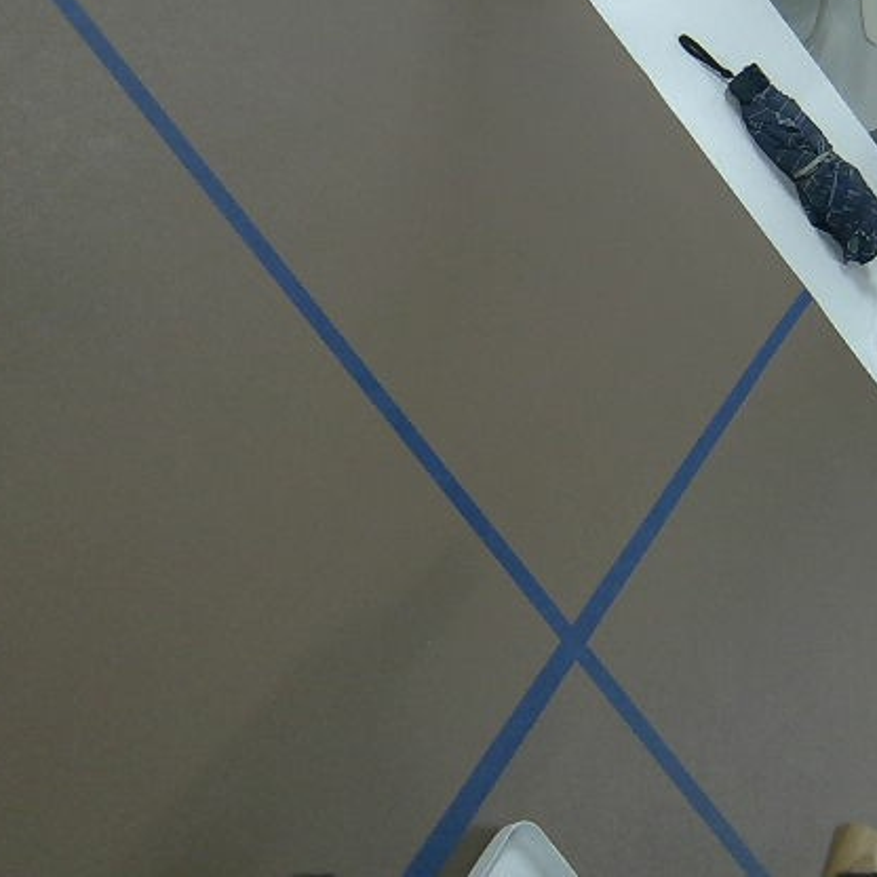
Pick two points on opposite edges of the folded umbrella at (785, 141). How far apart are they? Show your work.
Actual size ≈ 5.7 cm
Opposite edges: (768, 155), (813, 120)
Apparent size = √((813 − 768)² + (155 − 120)²) = 57 px
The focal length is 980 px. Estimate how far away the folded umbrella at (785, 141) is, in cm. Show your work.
Depth = focal length × actual size / apparent size = 980 × 5.7 / 57 = 98.0 cm
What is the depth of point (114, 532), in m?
0.314
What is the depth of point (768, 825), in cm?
44.5
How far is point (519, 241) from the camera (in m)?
0.522
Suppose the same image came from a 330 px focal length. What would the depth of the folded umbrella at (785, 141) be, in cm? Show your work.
Depth = focal length × actual size / apparent size = 330 × 5.7 / 57 = 33.0 cm
